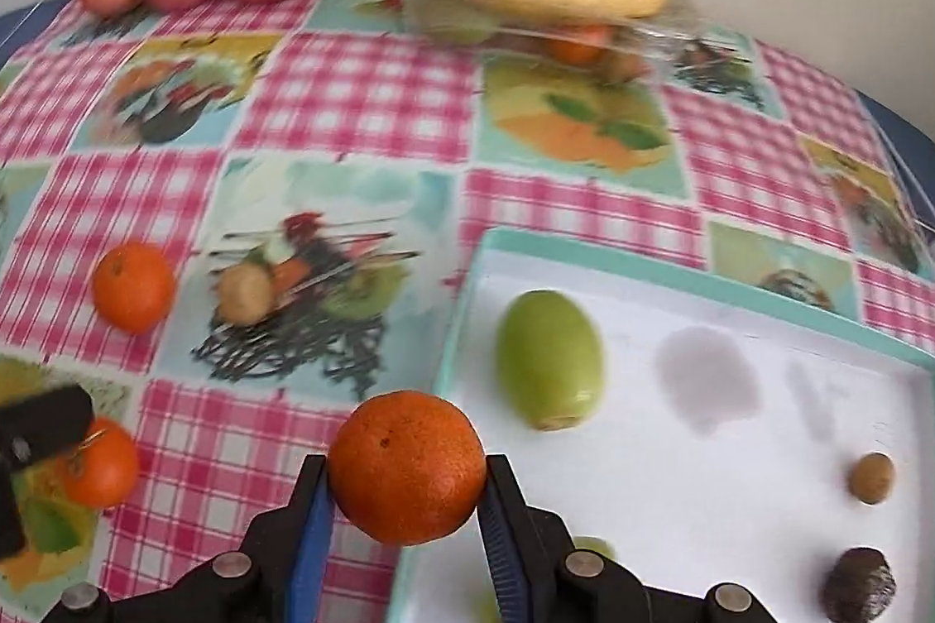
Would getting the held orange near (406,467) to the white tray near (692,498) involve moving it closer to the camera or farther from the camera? farther
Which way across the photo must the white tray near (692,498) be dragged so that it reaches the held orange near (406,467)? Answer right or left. left
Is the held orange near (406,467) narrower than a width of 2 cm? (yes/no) no
